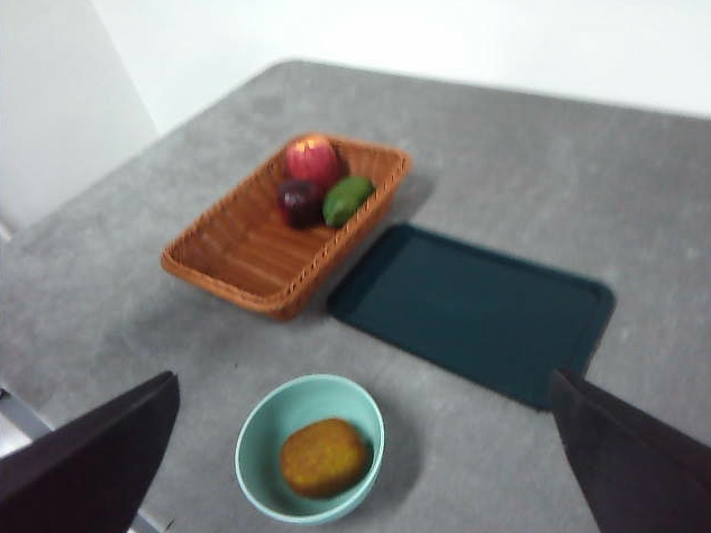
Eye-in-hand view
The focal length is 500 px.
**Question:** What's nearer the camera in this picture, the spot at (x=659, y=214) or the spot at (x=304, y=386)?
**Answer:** The spot at (x=304, y=386).

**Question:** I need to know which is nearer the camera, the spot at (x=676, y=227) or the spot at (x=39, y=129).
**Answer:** The spot at (x=676, y=227).

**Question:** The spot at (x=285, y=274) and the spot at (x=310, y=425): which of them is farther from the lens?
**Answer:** The spot at (x=285, y=274).

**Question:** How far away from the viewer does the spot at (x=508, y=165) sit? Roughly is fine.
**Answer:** 68cm.

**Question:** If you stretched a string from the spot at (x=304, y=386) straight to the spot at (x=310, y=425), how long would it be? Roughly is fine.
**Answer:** 3cm.

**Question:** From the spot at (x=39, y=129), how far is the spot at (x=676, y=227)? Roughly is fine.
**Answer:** 136cm.

